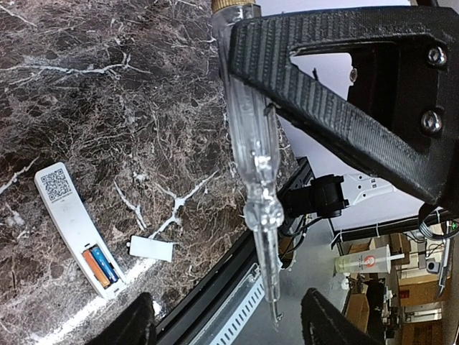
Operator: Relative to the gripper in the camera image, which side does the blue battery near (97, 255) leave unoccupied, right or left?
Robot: right
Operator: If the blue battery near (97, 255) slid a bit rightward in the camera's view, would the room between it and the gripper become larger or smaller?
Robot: smaller
